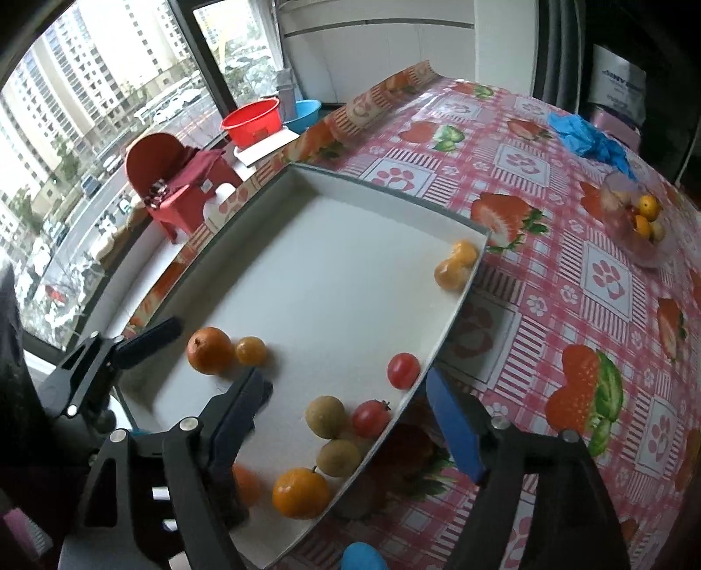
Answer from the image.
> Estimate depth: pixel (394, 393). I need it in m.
Around 0.173 meters.
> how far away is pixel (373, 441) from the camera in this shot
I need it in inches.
6.1 inches.
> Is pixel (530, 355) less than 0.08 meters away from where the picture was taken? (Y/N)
N
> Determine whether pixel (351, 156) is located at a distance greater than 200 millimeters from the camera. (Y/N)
Y
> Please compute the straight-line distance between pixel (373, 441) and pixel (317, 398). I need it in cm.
The distance is about 5.0 centimeters.
